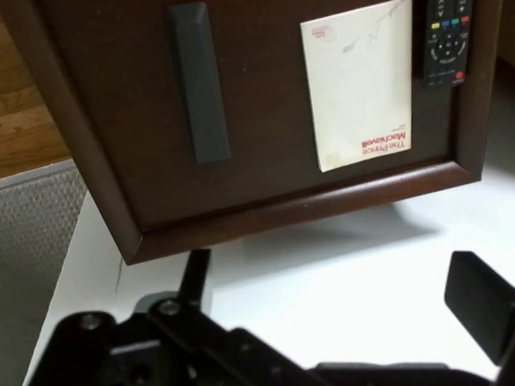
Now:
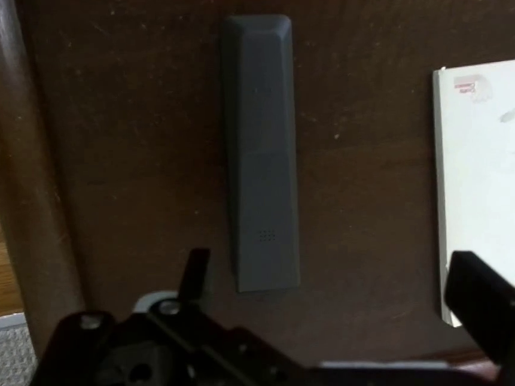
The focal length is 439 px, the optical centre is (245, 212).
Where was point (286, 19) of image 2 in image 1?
[203, 5]
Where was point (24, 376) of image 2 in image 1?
[70, 208]
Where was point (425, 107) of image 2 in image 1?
[297, 46]
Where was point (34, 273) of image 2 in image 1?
[86, 164]
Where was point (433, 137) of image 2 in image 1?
[304, 64]
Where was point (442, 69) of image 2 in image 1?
[304, 23]
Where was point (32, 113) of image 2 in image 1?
[66, 79]
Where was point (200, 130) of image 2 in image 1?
[162, 75]
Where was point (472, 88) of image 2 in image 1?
[323, 34]
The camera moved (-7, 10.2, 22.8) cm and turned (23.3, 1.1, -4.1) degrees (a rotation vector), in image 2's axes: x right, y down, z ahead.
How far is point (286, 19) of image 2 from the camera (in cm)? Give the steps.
In image 1: (203, 5)
Lens distortion: small
Without the rotation = (203, 5) rotated by (-23.3, -1.1, 4.1) degrees = (206, 194)
Disparity in y = 194 - 19 = 175 px
Pixels from centre = 194 - 212 = -18 px
Depth = (focal length * move down - pixels from centre * move ahead) / disparity = (439 * 10.2 - (-18) * 22.8) / 175 = (4477.8 - (-410.4)) / 175 = 4888.2 / 175 = 27.9 cm
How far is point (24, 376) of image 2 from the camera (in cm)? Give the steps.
In image 1: (70, 208)
Lens distortion: small
Without the rotation = (70, 208) rotated by (-23.3, -1.1, 4.1) degrees = (40, 382)
Disparity in x = 40 - 24 = 16 px
Pixels from centre = 40 - 245 = -205 px
Depth = (focal length * move right - pixels from centre * move ahead) / disparity = (439 * (-7) - (-205) * 22.8) / 16 = (-3073 - (-4674)) / 16 = 1601 / 16 = 100.1 cm
